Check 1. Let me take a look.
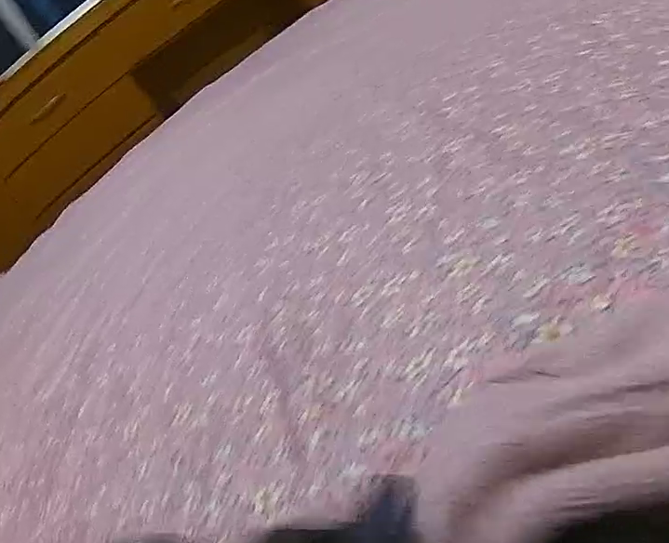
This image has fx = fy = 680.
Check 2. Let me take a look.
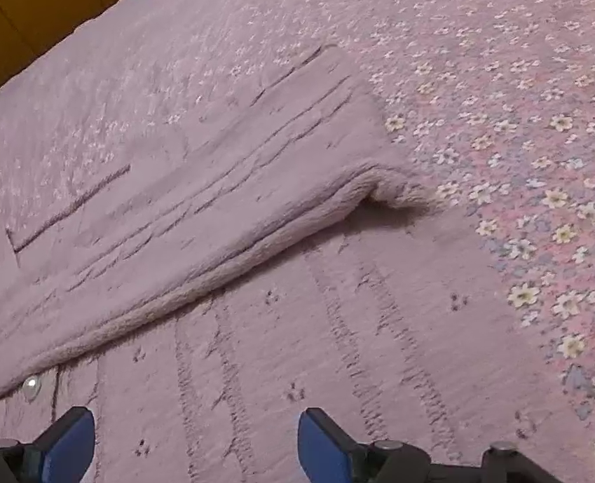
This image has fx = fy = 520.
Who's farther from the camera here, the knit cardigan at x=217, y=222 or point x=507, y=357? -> That's the knit cardigan at x=217, y=222.
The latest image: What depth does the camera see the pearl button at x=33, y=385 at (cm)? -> Around 25 cm.
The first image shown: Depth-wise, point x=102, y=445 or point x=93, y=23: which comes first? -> Point x=102, y=445 is in front.
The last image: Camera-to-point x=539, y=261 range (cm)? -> Maybe 19 cm.
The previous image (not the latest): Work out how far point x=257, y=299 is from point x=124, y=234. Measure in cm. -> Close to 44 cm.
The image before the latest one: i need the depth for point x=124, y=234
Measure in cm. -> Point x=124, y=234 sits about 77 cm away.
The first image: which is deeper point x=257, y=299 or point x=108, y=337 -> Point x=108, y=337 sits farther back.
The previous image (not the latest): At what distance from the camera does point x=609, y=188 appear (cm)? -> Roughly 26 cm from the viewpoint.
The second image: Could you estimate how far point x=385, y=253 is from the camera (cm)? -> Its depth is about 23 cm.
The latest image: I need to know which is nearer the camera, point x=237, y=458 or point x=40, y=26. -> Point x=237, y=458.
